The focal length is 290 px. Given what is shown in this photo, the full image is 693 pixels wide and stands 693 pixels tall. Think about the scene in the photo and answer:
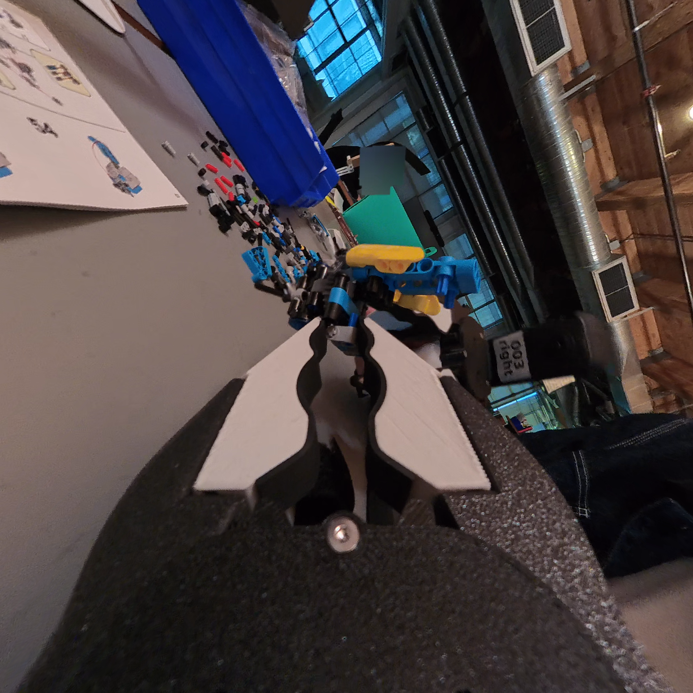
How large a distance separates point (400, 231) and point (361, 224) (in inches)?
7.25

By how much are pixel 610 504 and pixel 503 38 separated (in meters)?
4.000

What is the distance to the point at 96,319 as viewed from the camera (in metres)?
0.129

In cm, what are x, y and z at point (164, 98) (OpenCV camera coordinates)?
(-18.5, -25.2, 29.6)

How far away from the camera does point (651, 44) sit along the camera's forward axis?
2.101 m

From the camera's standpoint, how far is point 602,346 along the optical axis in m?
0.198

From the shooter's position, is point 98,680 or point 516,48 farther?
point 516,48

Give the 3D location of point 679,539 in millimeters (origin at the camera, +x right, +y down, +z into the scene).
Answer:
(304, 176, 265)

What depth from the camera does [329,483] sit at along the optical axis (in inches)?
8.50

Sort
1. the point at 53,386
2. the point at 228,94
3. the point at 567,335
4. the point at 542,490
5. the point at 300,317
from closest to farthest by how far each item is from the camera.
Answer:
the point at 542,490 → the point at 53,386 → the point at 300,317 → the point at 567,335 → the point at 228,94

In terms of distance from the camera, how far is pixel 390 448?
72 mm

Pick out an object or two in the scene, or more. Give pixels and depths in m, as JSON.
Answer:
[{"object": "open booklet", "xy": [67, 150], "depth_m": 0.153}, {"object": "grey worktop", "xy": [112, 337], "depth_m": 0.132}, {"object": "long blue bin", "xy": [240, 105], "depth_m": 0.383}]

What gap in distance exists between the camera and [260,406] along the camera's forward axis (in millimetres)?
83

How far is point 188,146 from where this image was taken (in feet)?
0.956

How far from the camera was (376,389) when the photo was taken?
102 millimetres

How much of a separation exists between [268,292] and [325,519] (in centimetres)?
20.9

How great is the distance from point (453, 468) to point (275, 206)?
1.566 feet

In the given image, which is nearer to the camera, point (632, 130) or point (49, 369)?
point (49, 369)
